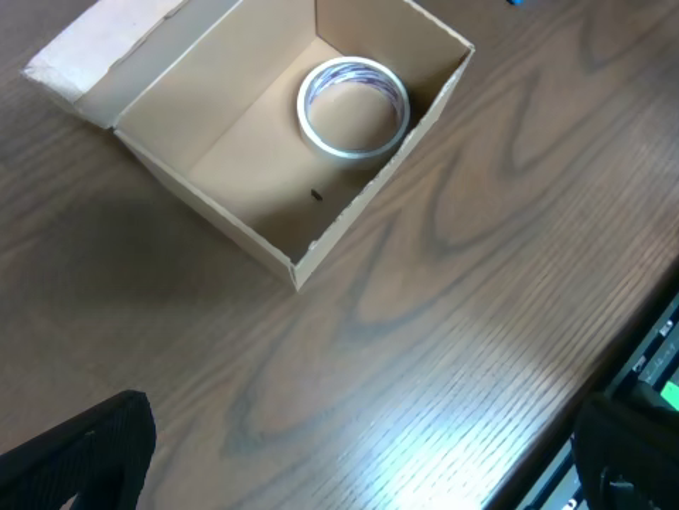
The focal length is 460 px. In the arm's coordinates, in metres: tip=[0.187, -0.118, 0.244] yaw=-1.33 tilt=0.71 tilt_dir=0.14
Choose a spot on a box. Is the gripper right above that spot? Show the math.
Box: at (178, 71)
Where the gripper would land: (328, 383)
Error right in the image: about -0.100 m
Error up in the image: about 0.191 m
Image right, in the arm's axes = (cos(yaw), sin(yaw)) = (cos(-1.33), sin(-1.33)) = (0.238, -0.971)
Image up, in the arm's axes = (-sin(yaw), cos(yaw)) = (0.971, 0.238)
Move = error right * image right + error up * image up = -0.100 * (0.238, -0.971) + 0.191 * (0.971, 0.238) = (0.162, 0.143) m
Goal = tip + move = (0.187, -0.118) + (0.162, 0.143) = (0.349, 0.025) m
Distance to move = sqrt(0.162^2 + 0.143^2) = 0.216 m
Lined up (within 0.02 m)? 0.216 >= 0.02, so no
